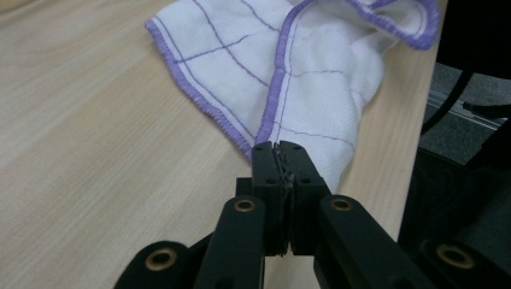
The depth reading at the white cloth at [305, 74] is 16.9 centimetres.
